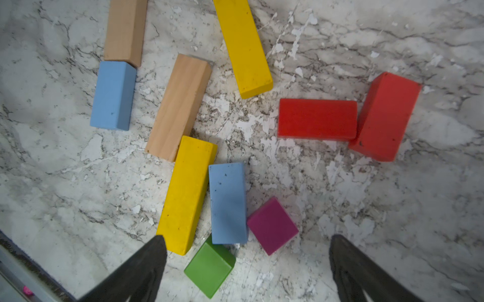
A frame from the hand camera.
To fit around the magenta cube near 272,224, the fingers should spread 3.1 centimetres.
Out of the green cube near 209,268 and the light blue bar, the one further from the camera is the light blue bar.
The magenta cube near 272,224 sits 13.3 centimetres from the camera.
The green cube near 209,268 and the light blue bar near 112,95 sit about 16.9 centimetres from each other.
